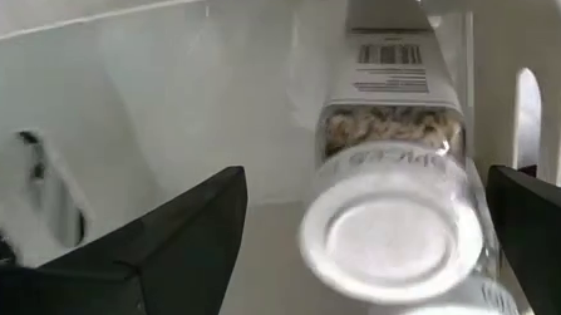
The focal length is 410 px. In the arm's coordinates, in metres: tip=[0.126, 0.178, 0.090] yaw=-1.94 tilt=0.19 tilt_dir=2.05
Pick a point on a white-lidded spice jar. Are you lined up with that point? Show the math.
White-lidded spice jar: pixel (392, 215)
Going straight down, the gripper lands at: (369, 182)
Offset right in the image ≈ 0.005 m
Offset up in the image ≈ 0.003 m
Image right, in the arm's axes = (cos(yaw), sin(yaw)) = (cos(-1.94), sin(-1.94)) = (-0.361, -0.933)
Image up, in the arm's axes = (-sin(yaw), cos(yaw)) = (0.933, -0.361)
Move = offset right * image right + offset up * image up = 0.005 * (-0.361, -0.933) + 0.003 * (0.933, -0.361) = (0.001, -0.006) m
New position = tip + move = (0.126, 0.178) + (0.001, -0.006) = (0.127, 0.172) m
Length of the move = sqrt(0.001^2 + (-0.006)^2) = 0.006 m
Lined up (within 0.02 m)? 0.006 < 0.02, so yes
